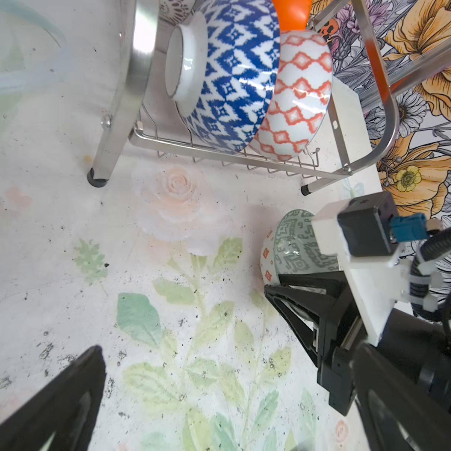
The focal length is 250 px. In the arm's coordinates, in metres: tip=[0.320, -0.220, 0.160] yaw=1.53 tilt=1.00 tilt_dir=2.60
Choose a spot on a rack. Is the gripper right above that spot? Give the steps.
Rack: at (125, 123)
Going straight down, the gripper lands at: (116, 341)
Offset right in the picture ≈ -0.038 m (measured parallel to the ground, though from here the point appears right of the landing spot)
Offset up in the picture ≈ 0.118 m
Picture right, in the arm's axes = (cos(yaw), sin(yaw)) = (cos(1.53), sin(1.53)) = (0.041, 0.999)
Picture up, in the arm's axes = (-sin(yaw), cos(yaw)) = (-0.999, 0.041)
Move = offset right × picture right + offset up × picture up = -0.038 × (0.041, 0.999) + 0.118 × (-0.999, 0.041) = (-0.119, -0.033) m
Target = tip + move = (0.320, -0.220) + (-0.119, -0.033) = (0.201, -0.253) m
Length of the move = √((-0.119)² + (-0.033)²) = 0.123 m
Lined up (within 0.02 m)? 0.123 ≥ 0.02, so no
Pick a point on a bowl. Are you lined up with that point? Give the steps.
Bowl: at (303, 88)
Going straight down, the gripper lands at: (116, 341)
Offset right in the picture ≈ 0.081 m
Offset up in the picture ≈ 0.179 m
Picture right, in the arm's axes = (cos(yaw), sin(yaw)) = (cos(1.53), sin(1.53)) = (0.041, 0.999)
Picture up, in the arm's axes = (-sin(yaw), cos(yaw)) = (-0.999, 0.041)
Move = offset right × picture right + offset up × picture up = 0.081 × (0.041, 0.999) + 0.179 × (-0.999, 0.041) = (-0.175, 0.088) m
Target = tip + move = (0.320, -0.220) + (-0.175, 0.088) = (0.145, -0.132) m
Length of the move = √((-0.175)² + 0.088²) = 0.196 m
Lined up (within 0.02 m)? 0.196 ≥ 0.02, so no
